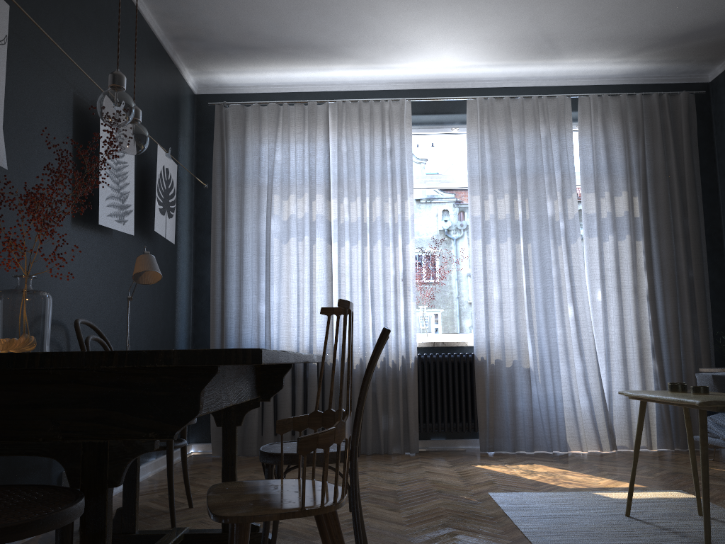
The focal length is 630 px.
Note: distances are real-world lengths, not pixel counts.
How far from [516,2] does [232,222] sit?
2.61 metres

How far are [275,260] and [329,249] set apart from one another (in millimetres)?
444

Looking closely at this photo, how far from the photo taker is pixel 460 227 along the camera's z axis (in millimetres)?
5321

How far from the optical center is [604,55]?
484cm

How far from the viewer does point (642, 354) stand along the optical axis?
15.6 feet

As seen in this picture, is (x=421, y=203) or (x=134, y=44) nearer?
(x=134, y=44)

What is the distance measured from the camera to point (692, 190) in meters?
4.89

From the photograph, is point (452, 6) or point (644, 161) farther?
point (644, 161)

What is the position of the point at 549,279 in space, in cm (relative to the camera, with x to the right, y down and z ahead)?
(143, -2, 480)

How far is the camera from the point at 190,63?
485 centimetres

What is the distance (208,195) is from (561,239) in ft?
9.39

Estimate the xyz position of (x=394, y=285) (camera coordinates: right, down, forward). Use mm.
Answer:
(249, 29, 4849)

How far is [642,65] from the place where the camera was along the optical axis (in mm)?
5016

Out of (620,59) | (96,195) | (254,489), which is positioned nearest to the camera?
(254,489)

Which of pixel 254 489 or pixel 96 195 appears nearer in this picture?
pixel 254 489

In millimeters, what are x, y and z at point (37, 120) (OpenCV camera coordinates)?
(-1427, -708, 2759)

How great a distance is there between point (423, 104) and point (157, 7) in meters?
2.19

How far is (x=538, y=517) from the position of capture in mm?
2751

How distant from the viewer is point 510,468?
4.01 meters

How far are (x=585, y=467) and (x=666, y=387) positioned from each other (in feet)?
3.90

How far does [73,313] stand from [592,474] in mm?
3041

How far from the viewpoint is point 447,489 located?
134 inches

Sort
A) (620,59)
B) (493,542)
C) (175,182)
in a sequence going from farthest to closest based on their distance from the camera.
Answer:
(620,59) > (175,182) > (493,542)
